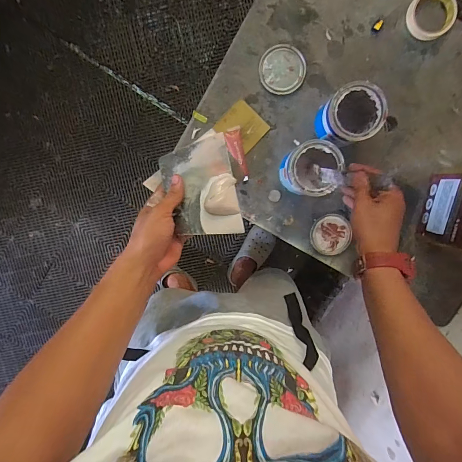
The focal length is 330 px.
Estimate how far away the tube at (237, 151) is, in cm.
72.3
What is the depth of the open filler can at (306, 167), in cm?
67.9
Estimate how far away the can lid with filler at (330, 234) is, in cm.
76.3
